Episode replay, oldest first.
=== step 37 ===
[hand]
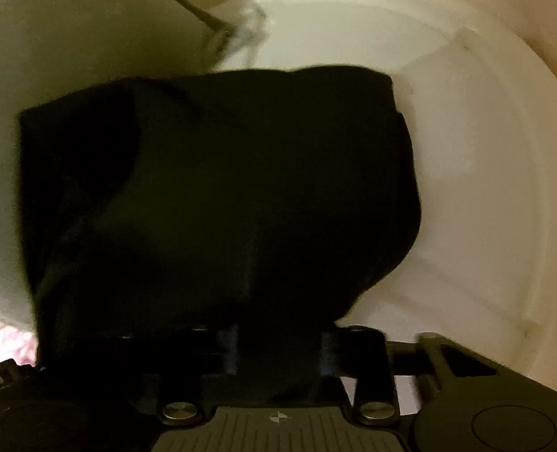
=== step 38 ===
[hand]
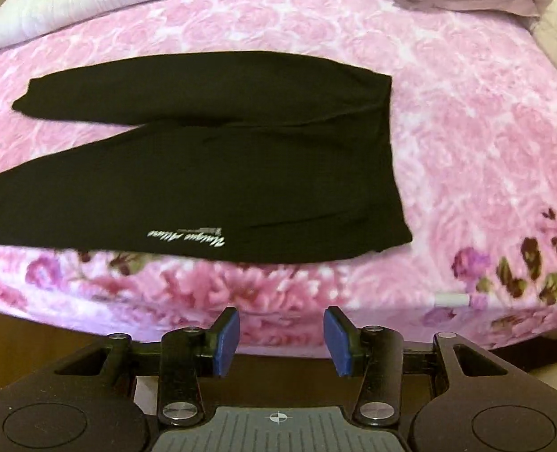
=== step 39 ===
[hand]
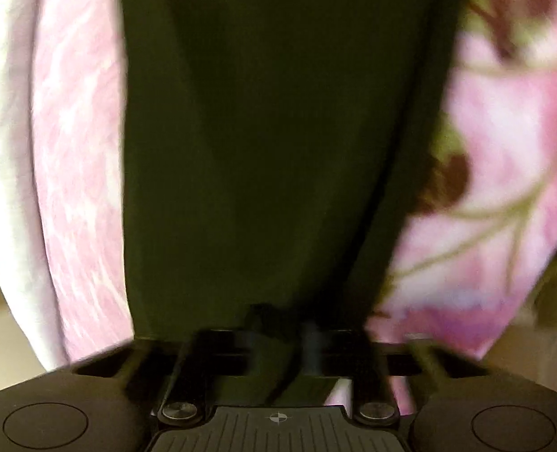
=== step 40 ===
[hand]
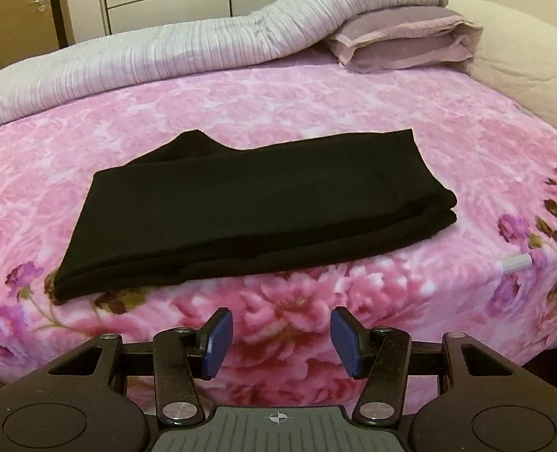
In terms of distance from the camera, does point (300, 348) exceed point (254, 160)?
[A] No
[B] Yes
[A] No
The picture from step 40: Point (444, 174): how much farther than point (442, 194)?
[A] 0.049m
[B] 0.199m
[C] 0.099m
[C] 0.099m
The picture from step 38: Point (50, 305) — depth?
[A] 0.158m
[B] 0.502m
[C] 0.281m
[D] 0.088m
[B] 0.502m
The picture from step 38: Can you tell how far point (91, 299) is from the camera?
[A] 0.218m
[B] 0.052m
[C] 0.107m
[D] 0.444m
[D] 0.444m
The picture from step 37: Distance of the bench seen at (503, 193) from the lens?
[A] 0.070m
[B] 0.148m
[B] 0.148m
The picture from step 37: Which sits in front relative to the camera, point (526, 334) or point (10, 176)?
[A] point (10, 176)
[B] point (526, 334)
[B] point (526, 334)
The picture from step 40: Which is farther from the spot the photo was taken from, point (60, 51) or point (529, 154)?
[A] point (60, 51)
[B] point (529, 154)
[A] point (60, 51)
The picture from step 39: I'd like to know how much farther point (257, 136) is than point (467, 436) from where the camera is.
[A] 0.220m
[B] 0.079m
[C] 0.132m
[B] 0.079m
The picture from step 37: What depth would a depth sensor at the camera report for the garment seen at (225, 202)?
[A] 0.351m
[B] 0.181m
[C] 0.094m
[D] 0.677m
[B] 0.181m
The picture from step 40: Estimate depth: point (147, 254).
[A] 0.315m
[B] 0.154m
[A] 0.315m
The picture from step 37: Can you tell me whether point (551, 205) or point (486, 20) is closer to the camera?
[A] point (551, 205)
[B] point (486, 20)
[A] point (551, 205)
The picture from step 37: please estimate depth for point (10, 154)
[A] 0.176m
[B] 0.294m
[A] 0.176m
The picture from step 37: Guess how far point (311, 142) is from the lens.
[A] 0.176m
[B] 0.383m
[A] 0.176m
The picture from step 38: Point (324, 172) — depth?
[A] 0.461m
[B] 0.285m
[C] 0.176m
[A] 0.461m
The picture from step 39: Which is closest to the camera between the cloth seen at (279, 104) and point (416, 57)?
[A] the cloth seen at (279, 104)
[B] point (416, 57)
[B] point (416, 57)
